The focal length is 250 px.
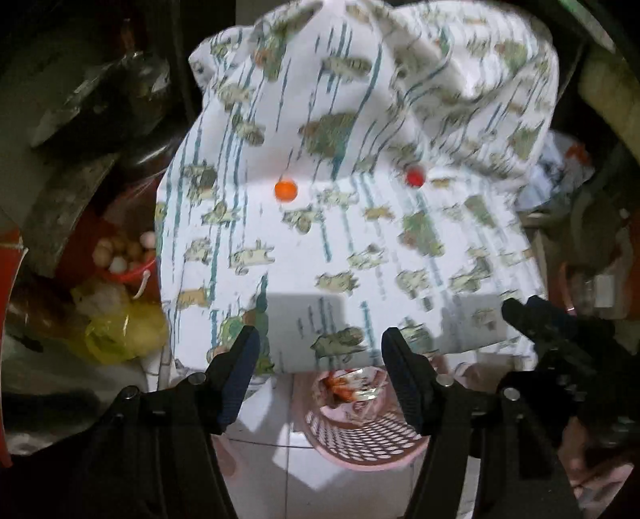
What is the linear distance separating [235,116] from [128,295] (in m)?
0.389

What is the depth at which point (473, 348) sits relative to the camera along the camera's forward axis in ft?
0.783

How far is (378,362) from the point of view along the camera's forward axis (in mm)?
224

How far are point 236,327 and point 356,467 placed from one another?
10.24 inches

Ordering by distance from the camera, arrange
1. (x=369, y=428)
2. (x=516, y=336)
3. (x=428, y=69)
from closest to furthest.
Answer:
1. (x=428, y=69)
2. (x=516, y=336)
3. (x=369, y=428)

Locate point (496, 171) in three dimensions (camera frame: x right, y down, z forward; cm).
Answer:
(35.3, -17.9, 38.0)

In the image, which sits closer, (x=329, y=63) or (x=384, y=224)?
(x=329, y=63)

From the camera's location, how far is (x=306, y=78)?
19.6 cm

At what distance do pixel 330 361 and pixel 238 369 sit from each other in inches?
5.99

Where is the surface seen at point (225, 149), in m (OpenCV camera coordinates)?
(-0.117, -0.138, 0.271)

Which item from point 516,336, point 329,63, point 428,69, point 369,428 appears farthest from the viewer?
point 369,428

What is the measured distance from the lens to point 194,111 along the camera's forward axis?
40.1 centimetres

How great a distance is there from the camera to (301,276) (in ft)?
0.861

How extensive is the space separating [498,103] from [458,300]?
349 mm

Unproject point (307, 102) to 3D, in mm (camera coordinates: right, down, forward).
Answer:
(-13, -163, 219)

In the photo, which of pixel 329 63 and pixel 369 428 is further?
pixel 369 428

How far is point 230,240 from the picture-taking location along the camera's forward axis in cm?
27.6

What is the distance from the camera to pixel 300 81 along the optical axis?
0.198m

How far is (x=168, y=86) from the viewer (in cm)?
29.6

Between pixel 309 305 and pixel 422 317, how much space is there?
12.6 cm

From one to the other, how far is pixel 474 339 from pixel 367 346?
13.9 cm

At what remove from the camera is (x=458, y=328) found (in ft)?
0.814
